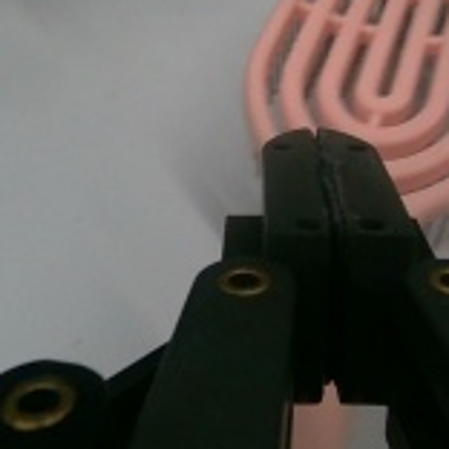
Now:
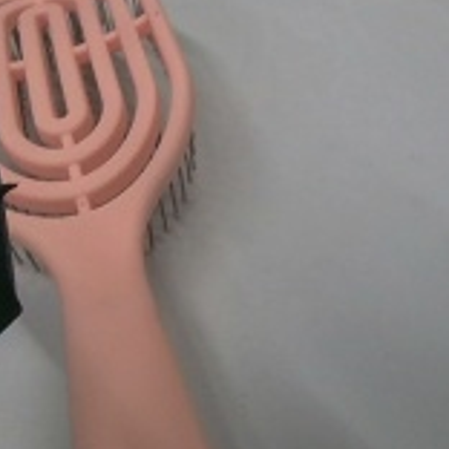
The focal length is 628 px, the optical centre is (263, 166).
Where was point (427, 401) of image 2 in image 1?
out of view
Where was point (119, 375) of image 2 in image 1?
hidden
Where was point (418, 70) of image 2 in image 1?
out of view
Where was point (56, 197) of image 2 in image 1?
hidden
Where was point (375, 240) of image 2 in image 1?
out of view
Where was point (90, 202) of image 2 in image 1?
hidden
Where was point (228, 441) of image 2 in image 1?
out of view
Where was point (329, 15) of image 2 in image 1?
out of view
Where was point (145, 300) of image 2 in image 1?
hidden
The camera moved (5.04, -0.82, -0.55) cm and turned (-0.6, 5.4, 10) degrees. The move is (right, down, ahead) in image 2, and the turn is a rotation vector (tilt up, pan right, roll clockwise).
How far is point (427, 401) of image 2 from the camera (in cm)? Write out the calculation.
In image 1: out of view, so can't triangulate
Estimated depth ≈ 14.2 cm
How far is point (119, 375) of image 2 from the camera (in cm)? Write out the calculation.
In image 1: hidden, so can't triangulate
Estimated depth ≈ 12.4 cm
